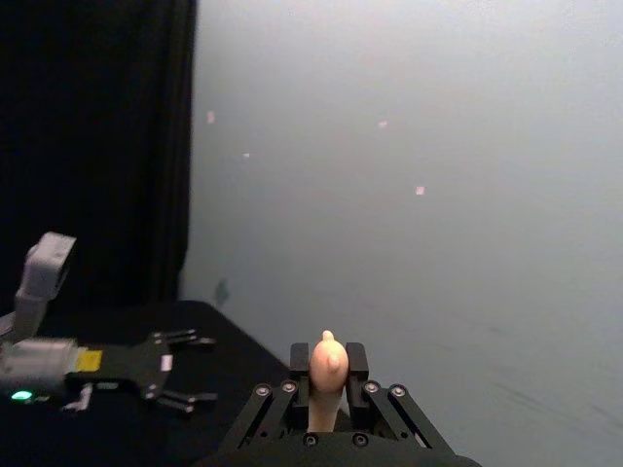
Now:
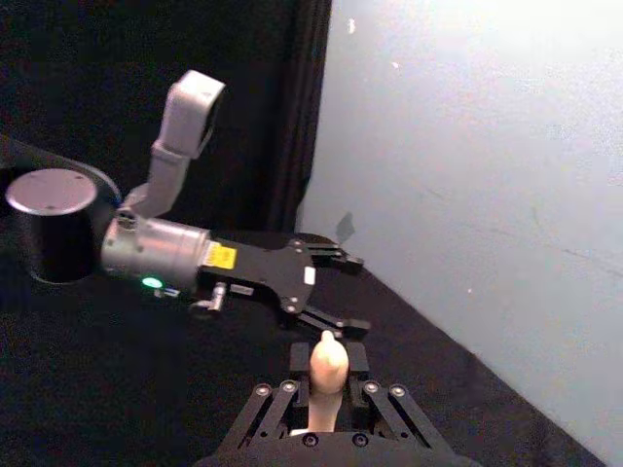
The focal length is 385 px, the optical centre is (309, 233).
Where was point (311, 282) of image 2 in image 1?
[168, 368]
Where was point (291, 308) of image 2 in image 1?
[150, 395]
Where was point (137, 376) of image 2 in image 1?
out of view
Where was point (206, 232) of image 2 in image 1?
[73, 340]
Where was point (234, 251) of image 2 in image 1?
[99, 354]
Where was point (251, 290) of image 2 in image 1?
[116, 384]
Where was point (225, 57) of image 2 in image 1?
[92, 144]
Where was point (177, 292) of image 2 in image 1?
[48, 397]
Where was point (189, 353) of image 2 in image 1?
[65, 447]
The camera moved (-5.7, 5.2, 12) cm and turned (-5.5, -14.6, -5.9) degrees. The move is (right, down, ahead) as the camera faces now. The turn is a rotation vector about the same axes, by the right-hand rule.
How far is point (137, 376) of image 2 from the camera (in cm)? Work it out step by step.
In image 1: out of view, so can't triangulate
Estimated depth ≈ 37.1 cm
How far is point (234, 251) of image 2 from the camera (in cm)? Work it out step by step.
In image 1: (99, 354)
Lens distortion: small
With the camera's turn undone = (99, 354) rotated by (5.5, 14.6, 5.9) degrees = (208, 290)
Parallax in y = 290 - 251 = 39 px
Pixels from centre = 290 - 233 = 57 px
Depth = (focal length × move down - pixels from centre × move ahead) / parallax = (385 × 5.2 - 57 × 12) / 39 = (2002 - 684) / 39 = 1318 / 39 = 33.8 cm
